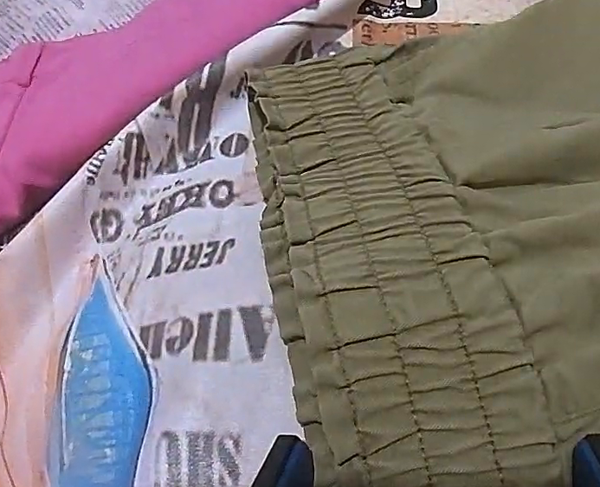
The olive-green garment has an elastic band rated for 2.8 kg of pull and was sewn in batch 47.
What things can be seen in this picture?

Olive garment, pink fabric, printed cloth, gripper tips

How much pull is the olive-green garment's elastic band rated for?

2.8 kg

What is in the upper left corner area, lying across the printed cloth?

It is a piece of bright pink fabric, probably a garment.

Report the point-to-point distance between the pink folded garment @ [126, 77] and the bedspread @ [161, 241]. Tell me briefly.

114 mm

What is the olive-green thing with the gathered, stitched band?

A garment with an elastic waistband

